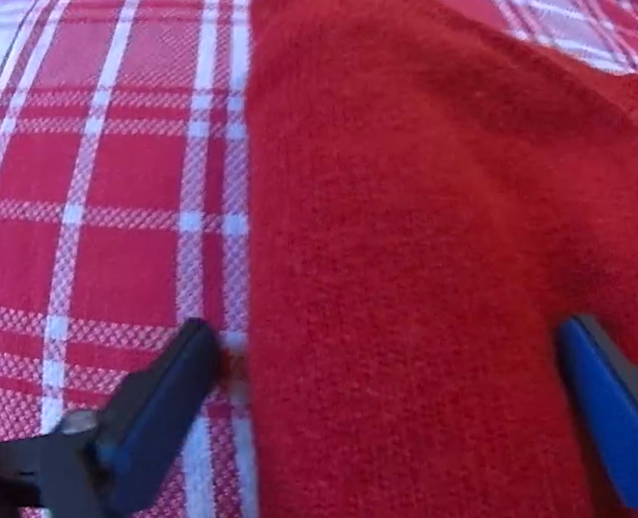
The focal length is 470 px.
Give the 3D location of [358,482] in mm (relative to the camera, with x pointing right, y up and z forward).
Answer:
(6, -42, 81)

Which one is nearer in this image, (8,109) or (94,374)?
(94,374)

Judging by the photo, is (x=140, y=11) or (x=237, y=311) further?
(x=140, y=11)

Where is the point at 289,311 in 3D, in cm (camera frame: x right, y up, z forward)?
(-0.6, -1.1, 9.8)

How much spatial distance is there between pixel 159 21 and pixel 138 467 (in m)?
0.180

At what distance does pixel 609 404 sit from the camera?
3.09 inches

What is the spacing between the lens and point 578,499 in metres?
0.076

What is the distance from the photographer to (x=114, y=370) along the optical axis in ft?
0.363

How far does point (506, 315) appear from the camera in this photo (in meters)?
0.095

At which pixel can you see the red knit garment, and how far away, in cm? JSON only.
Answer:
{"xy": [436, 209], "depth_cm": 10.3}

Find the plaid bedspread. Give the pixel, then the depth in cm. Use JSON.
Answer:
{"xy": [14, 133], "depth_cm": 14.3}

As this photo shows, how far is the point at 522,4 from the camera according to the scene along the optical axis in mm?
231

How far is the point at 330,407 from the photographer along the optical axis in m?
0.088

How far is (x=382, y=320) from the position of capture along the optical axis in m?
0.092

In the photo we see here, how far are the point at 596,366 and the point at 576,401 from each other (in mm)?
11

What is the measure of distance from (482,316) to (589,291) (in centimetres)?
4.3

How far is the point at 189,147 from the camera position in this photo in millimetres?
148

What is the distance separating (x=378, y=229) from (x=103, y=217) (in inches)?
3.29

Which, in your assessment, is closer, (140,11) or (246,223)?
(246,223)
